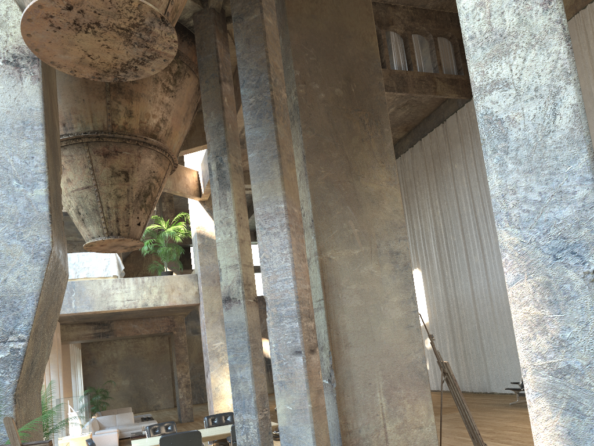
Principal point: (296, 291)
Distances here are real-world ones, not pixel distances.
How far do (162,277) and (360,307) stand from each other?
7.58 m

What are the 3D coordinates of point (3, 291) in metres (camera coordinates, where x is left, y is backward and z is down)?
(2.33, -4.05, 0.00)

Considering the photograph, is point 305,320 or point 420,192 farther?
point 420,192

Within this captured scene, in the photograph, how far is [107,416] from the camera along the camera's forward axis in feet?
52.4

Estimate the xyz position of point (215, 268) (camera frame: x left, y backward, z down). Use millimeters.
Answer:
(1897, -11868, -545)

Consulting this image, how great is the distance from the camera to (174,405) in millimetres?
27133

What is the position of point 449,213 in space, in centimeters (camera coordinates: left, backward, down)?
(-491, -1643, -251)

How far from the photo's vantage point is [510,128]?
1737mm

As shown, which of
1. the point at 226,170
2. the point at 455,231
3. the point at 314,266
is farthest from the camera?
the point at 455,231

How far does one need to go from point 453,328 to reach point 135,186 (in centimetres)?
1247

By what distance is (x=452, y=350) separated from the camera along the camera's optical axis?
16.8 meters

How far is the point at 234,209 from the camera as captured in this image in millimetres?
6168

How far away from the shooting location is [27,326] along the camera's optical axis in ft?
13.3

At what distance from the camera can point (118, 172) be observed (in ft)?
22.2

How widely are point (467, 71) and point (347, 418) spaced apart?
13.7 metres

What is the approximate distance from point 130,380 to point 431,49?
20.5 metres

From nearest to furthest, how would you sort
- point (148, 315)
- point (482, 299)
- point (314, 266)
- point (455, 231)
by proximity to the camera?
point (314, 266)
point (482, 299)
point (455, 231)
point (148, 315)

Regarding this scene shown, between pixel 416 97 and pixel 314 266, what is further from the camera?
pixel 416 97

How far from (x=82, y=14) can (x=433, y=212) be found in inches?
618

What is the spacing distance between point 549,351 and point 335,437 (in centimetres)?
371

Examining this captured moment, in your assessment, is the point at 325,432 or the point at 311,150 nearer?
the point at 325,432

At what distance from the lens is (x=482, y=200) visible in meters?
14.9

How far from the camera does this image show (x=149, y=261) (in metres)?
27.6
